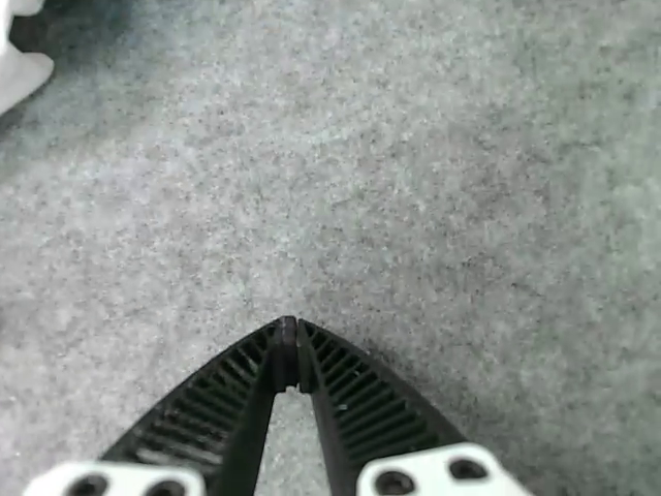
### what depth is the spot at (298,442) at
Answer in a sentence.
The range from the camera to the spot at (298,442) is 132mm.

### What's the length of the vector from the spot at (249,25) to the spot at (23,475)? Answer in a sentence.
A string stretched from the spot at (249,25) to the spot at (23,475) would measure 154mm.

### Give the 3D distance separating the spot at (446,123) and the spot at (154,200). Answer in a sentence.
The spot at (446,123) and the spot at (154,200) sit about 89mm from each other.

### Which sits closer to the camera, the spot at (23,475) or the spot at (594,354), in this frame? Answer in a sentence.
Between the spot at (23,475) and the spot at (594,354), the lens is nearest to the spot at (594,354).

